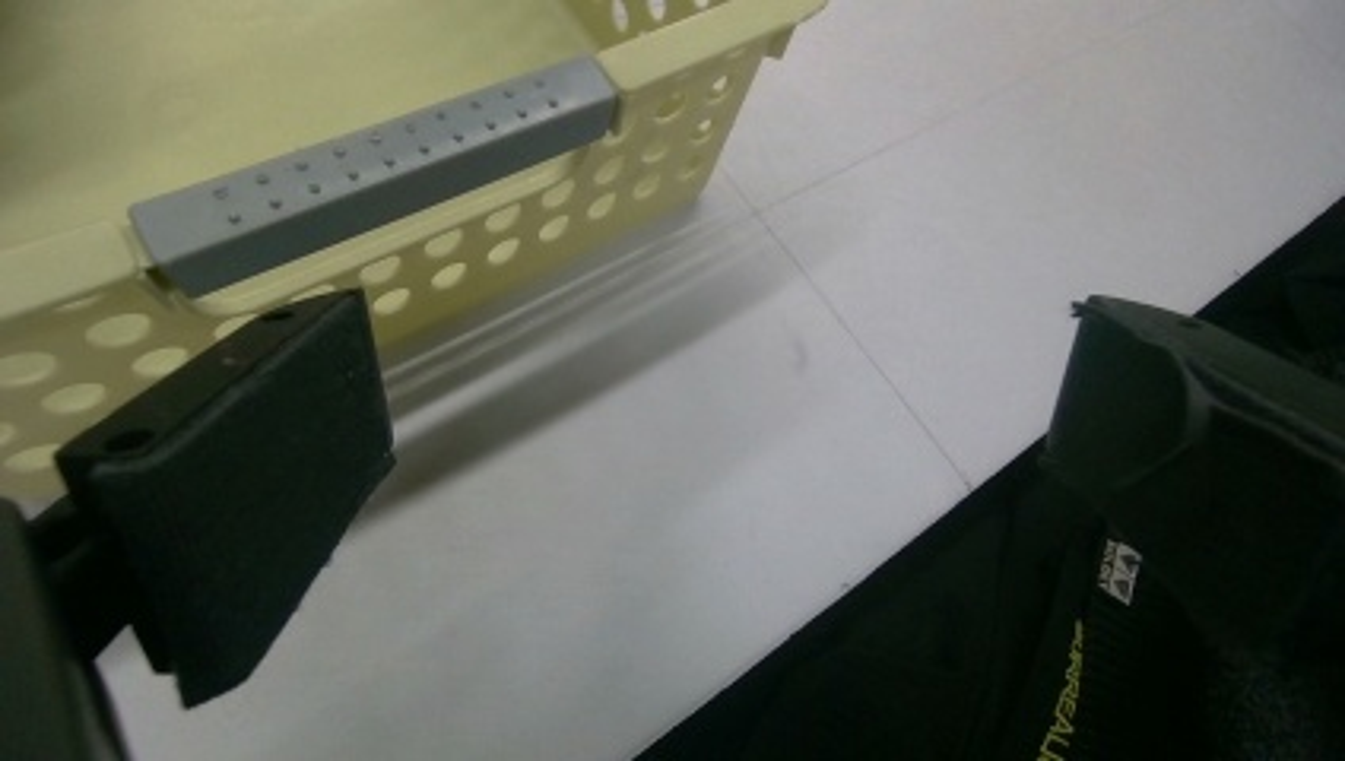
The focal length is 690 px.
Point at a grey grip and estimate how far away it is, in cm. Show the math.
Location: (372, 169)
Endpoints: (146, 257), (615, 101)
Size in pixels = √((615 − 146)² + (257 − 101)²) = 494 px
Actual size ≈ 8.0 cm
Depth = focal length × actual size ÷ size in pixels = 690 × 8.0 ÷ 494 = 11.2 cm
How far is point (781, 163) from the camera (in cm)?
23.1
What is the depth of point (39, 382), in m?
0.124
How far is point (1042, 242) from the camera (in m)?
0.239
